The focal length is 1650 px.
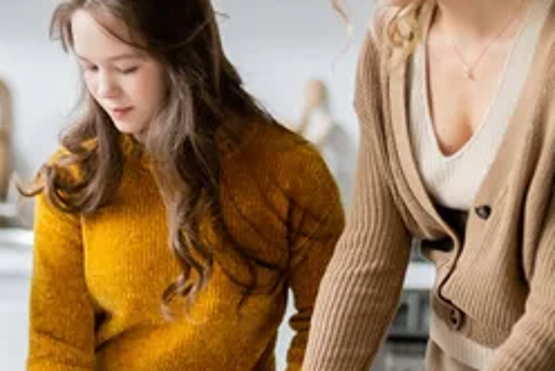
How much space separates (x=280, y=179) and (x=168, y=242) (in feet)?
0.59

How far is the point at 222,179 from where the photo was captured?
2.27 m

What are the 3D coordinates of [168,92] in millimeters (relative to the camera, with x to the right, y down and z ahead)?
(-146, -125, 2213)

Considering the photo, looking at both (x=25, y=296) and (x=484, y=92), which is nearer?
(x=484, y=92)

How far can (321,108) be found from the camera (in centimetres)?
414

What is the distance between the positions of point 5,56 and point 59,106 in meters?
0.19

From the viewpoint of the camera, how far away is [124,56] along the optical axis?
84.8 inches

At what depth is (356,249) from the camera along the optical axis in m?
2.03

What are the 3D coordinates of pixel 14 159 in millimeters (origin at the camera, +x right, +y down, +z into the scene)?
(-671, -66, 4176)

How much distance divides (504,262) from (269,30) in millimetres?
2331

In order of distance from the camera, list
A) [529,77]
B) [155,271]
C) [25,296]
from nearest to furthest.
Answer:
[529,77]
[155,271]
[25,296]

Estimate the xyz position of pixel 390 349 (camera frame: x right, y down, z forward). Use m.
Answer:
(0.25, 0.36, 3.64)

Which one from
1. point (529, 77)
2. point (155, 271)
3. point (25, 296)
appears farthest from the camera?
point (25, 296)

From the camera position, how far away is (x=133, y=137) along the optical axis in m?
2.29

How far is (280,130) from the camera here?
2338 millimetres

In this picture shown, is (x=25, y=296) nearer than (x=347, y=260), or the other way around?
(x=347, y=260)

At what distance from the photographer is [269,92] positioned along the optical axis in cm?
417

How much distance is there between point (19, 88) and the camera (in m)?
4.17

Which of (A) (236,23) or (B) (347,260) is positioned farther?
(A) (236,23)

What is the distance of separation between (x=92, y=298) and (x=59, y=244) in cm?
9

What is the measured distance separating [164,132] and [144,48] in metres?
0.12

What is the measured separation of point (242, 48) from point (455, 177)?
226cm

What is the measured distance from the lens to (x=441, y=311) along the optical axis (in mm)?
2065
